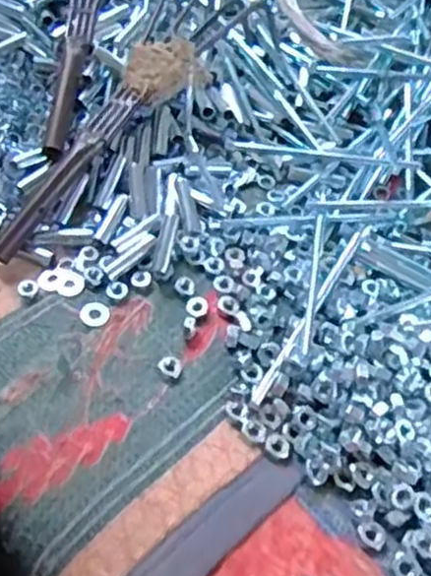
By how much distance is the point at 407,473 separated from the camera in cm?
44.1

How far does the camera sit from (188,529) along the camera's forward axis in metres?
0.420

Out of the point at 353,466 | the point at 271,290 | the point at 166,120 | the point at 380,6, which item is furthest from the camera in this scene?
the point at 380,6

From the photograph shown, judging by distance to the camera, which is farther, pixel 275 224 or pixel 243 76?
pixel 243 76

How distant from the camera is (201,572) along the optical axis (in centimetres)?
41.1

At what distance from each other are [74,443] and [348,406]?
15.7 centimetres

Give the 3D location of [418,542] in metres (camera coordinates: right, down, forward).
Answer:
(0.105, 0.130, 0.432)

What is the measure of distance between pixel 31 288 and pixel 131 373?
0.089 metres

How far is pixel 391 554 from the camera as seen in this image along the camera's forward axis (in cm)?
43.1

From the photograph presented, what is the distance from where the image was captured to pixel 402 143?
0.575m

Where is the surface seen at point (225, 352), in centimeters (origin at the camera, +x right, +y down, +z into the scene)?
(0.5, 3.8, 48.3)

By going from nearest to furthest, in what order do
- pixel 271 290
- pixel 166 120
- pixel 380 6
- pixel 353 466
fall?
pixel 353 466 → pixel 271 290 → pixel 166 120 → pixel 380 6

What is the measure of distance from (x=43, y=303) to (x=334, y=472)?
0.204 metres

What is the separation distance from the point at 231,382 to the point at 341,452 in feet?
0.242

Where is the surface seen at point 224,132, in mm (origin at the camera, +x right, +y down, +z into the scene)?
(7, -124, 578)

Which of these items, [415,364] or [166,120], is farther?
[166,120]

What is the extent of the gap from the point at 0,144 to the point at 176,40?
0.518 ft

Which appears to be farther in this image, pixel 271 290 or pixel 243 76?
pixel 243 76

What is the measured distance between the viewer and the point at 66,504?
41.8 cm

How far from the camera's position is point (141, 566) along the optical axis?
406mm

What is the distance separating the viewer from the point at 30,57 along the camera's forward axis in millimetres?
587

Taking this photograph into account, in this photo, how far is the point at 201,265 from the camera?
1.689ft

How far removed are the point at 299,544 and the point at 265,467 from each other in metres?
0.042
